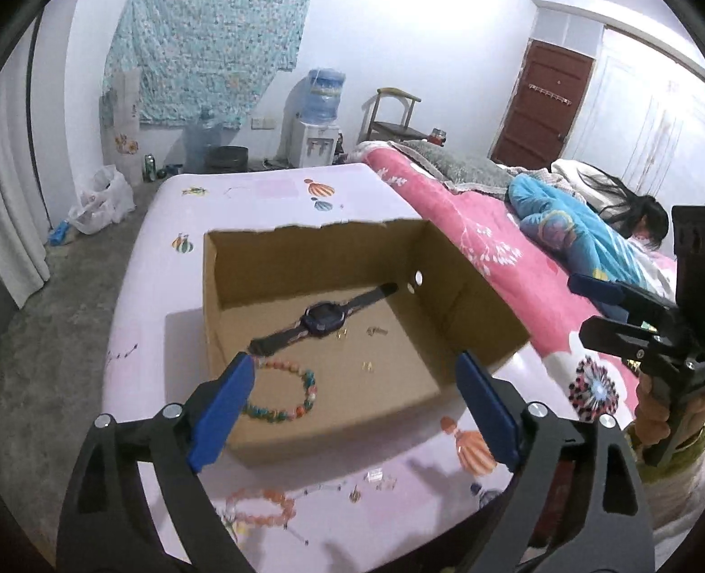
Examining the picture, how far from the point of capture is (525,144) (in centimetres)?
221.2

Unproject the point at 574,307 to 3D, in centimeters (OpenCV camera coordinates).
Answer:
(46.9, 4.7, 44.9)

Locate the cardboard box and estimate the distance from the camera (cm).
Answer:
(471, 310), 32.4 cm

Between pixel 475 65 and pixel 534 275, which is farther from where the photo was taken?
pixel 475 65

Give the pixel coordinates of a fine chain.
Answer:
[234,191]

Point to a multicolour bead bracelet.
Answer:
(286,398)

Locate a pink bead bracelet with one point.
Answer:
(263, 509)

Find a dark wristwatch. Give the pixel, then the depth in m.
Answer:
(322,317), 0.338 m

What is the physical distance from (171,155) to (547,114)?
10.880 feet

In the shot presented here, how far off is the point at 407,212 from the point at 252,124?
1.613 m

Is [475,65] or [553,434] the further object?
[475,65]

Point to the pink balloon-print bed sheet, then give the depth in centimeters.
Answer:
(142, 265), 33.8 centimeters

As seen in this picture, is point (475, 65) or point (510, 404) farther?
point (475, 65)

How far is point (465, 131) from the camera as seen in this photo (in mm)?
2325

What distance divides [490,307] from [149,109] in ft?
6.742

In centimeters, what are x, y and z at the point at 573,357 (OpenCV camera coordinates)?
(36.4, 12.0, 34.0)

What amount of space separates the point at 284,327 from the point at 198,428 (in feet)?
0.890

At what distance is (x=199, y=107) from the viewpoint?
1.331 meters

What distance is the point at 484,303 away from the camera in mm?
305

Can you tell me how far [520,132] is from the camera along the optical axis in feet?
7.224

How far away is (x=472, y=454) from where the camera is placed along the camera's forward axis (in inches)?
10.05

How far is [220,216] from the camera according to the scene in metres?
0.467

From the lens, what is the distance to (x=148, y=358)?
250mm
